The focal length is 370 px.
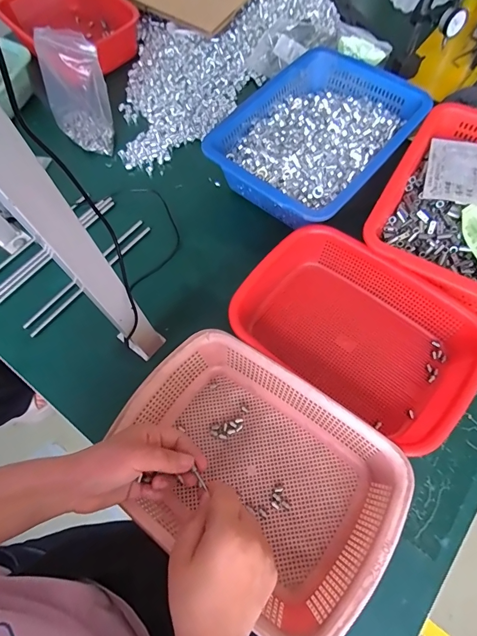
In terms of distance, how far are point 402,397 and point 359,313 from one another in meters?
0.12

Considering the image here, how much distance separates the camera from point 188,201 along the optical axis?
2.142 feet

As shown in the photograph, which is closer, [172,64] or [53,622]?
[53,622]

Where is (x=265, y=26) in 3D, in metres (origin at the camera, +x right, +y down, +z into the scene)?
(0.059, -0.626, 0.804)

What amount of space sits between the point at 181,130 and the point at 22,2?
56.1 cm

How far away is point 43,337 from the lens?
0.55 meters

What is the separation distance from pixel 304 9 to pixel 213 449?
3.100 ft

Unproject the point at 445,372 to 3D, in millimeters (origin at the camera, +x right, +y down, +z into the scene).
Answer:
(272, 72, 492)

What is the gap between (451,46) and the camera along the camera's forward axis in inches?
35.49

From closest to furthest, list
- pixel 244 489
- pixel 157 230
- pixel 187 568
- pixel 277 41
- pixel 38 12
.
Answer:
pixel 187 568
pixel 244 489
pixel 157 230
pixel 277 41
pixel 38 12

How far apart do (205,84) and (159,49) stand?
148mm

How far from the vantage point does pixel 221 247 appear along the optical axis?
0.62m

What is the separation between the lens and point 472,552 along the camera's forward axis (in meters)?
1.10

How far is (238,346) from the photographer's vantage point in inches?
17.56

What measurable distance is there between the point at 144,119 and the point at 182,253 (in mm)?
327

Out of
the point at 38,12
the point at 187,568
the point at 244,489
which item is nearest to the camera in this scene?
the point at 187,568

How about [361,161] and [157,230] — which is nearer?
[361,161]

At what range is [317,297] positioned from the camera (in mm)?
542

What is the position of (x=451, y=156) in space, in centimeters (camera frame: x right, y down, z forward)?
(31.4, -23.9, 55.3)

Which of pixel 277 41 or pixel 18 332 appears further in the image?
pixel 277 41

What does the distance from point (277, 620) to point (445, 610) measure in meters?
1.02

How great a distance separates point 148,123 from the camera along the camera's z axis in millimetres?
723

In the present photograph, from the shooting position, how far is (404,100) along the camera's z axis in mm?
602
